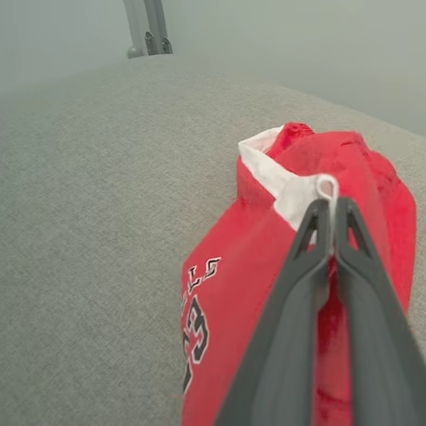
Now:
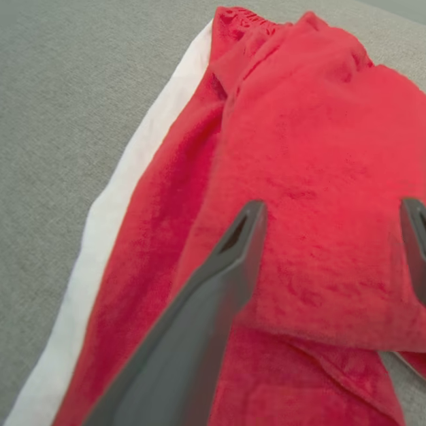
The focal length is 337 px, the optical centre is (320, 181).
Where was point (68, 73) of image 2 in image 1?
[127, 213]
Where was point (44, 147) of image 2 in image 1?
[106, 296]
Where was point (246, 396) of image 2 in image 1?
out of view
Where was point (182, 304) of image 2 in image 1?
on the gripper
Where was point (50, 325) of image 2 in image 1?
out of view
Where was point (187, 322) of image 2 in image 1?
on the gripper
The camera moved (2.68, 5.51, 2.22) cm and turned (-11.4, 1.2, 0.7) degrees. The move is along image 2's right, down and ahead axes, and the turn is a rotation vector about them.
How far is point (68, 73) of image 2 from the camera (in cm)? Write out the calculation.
Match in image 1: (127, 213)
Lens distortion: too large to triangulate
Depth by eye ≈ 24.9 cm
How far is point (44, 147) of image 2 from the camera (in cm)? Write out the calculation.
Match in image 1: (106, 296)
Lens distortion: too large to triangulate
Depth by eye ≈ 20.7 cm
